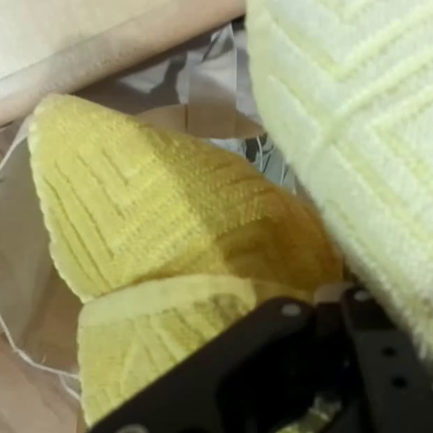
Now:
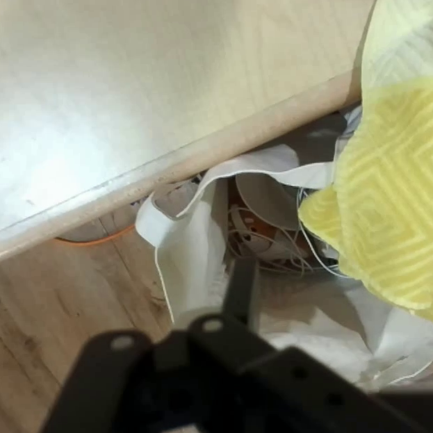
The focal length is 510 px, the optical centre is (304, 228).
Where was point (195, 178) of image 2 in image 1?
[11, 129]
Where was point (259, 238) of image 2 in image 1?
hidden
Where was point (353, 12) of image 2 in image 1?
out of view
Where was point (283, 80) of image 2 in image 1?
out of view
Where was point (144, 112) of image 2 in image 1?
out of view
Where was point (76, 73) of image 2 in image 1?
out of view
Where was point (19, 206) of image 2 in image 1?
out of view
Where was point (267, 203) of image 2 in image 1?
hidden
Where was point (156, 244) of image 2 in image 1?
out of view
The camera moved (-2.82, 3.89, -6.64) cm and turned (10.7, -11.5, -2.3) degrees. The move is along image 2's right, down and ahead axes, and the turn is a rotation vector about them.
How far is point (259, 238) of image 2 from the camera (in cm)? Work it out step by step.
Match in image 1: hidden, so can't triangulate
Depth ≈ 67.5 cm
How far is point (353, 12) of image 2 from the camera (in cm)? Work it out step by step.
Match in image 1: out of view, so can't triangulate
Depth ≈ 40.7 cm
